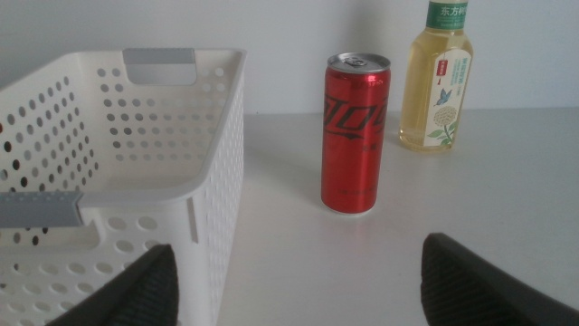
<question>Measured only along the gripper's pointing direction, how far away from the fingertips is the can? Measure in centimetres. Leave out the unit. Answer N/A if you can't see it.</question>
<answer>23.5</answer>
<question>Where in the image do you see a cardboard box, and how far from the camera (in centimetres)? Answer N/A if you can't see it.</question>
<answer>N/A</answer>
